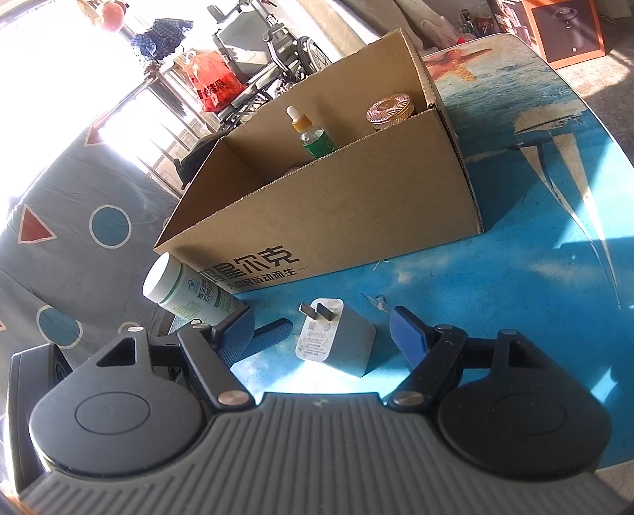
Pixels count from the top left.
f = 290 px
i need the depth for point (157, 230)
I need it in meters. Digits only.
1.402

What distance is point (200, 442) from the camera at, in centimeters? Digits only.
4.1

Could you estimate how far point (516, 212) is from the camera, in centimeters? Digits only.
20.1

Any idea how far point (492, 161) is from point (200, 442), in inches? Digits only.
11.7

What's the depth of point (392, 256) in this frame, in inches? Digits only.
9.8

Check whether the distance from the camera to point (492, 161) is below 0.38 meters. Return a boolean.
true

